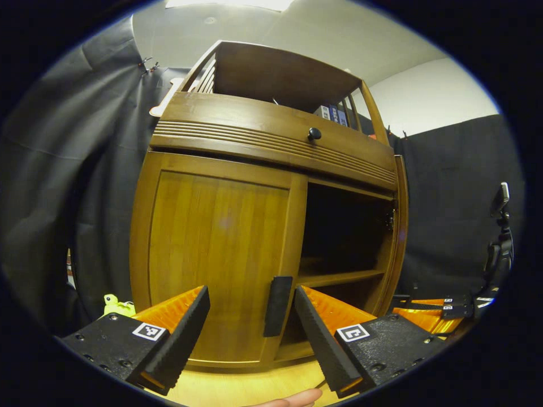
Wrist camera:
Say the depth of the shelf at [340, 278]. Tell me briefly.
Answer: It's 31.4 centimeters away.
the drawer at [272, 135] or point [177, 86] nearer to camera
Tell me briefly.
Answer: It looks like the drawer at [272, 135] is nearer.
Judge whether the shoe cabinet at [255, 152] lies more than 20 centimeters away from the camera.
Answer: Yes.
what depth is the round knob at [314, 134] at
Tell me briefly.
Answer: Around 29.8 centimeters.
